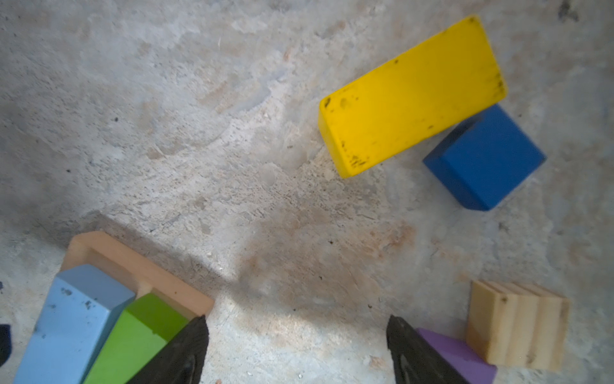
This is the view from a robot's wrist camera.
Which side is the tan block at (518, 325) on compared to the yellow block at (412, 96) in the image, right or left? right
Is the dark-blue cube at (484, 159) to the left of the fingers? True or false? False
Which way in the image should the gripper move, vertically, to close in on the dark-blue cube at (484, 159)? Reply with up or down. up
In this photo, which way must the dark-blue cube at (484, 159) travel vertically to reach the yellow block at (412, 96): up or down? up
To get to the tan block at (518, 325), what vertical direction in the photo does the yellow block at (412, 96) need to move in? down
